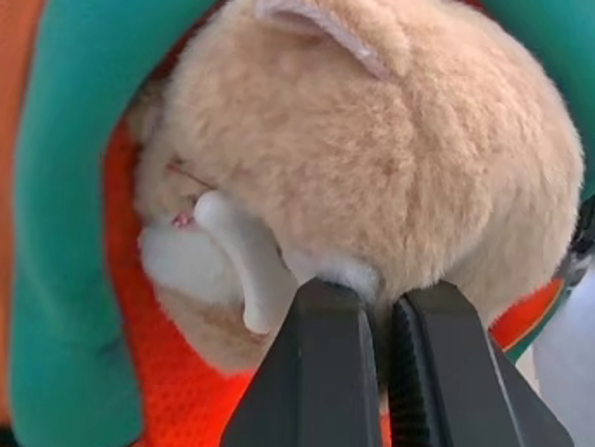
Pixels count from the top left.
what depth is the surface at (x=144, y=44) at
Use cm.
Depth: 9.7cm.
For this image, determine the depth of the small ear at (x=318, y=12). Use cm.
Close to 8.5cm.
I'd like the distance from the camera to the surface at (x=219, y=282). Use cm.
About 10.6cm from the camera.
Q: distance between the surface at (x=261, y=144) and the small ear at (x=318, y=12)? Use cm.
Roughly 1.8cm.
